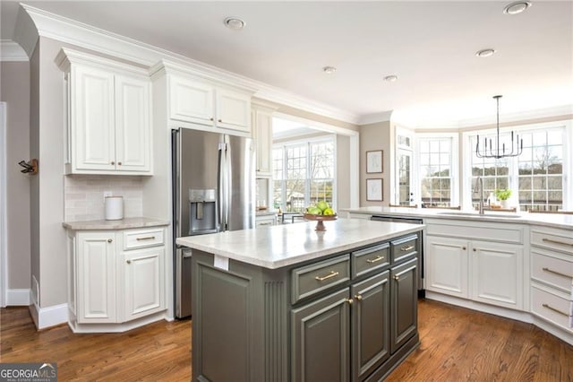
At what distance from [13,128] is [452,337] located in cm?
460

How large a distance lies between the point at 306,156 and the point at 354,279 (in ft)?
18.7

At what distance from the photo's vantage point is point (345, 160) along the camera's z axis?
660cm

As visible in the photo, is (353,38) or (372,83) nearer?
(353,38)

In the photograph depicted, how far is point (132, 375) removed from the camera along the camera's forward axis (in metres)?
2.05

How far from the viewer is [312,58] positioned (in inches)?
136

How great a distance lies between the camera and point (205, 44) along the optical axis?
10.2 feet

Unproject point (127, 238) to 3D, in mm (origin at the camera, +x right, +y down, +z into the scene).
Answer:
(-1359, 410, 2695)

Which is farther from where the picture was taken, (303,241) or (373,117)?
(373,117)

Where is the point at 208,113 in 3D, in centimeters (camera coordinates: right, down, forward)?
(-81, -80, 325)

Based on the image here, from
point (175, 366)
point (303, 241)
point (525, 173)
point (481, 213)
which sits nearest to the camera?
point (303, 241)

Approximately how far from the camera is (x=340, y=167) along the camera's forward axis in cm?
668

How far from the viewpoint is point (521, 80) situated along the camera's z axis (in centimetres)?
415

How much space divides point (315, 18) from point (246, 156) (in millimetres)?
1468

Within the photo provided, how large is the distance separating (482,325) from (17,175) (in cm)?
475

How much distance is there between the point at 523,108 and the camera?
5.61 meters

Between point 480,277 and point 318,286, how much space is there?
235 cm

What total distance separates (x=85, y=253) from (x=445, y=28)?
364 cm

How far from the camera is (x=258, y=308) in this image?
4.67 ft

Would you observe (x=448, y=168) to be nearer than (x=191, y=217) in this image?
No

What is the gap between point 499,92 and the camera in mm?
4688

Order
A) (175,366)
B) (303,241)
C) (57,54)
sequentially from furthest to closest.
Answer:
(57,54) > (175,366) > (303,241)

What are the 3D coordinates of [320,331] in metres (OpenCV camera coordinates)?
(0.17, 0.69, 1.54)
